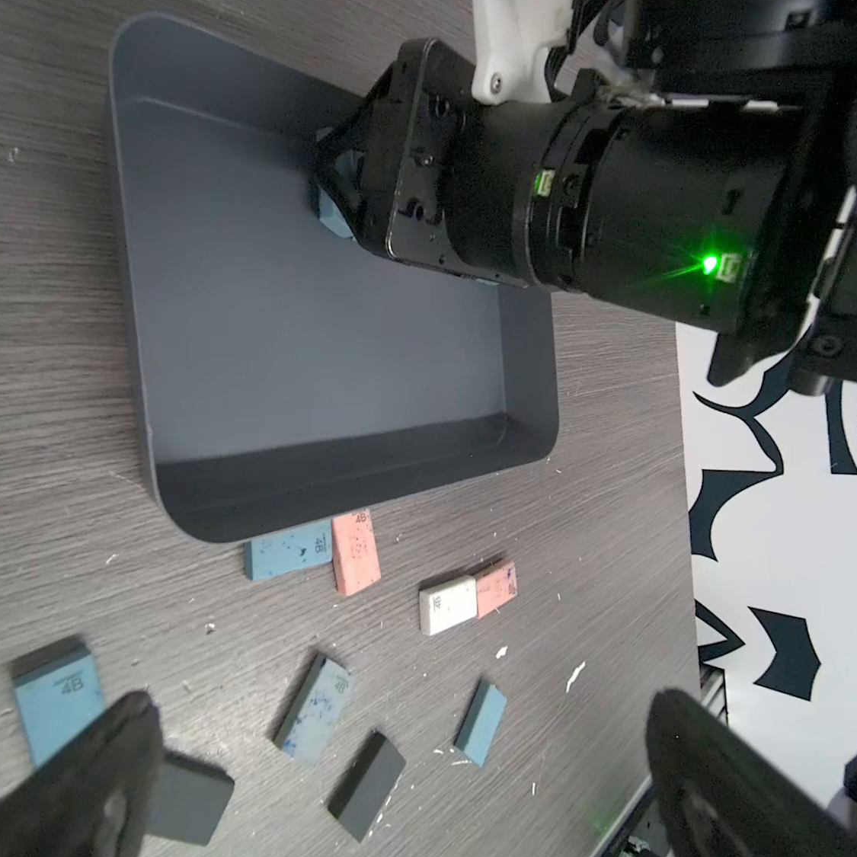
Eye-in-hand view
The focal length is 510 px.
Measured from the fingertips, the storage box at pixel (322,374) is 20 cm away.
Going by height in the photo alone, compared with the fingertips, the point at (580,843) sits lower.
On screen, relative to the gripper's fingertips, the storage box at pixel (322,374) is higher.
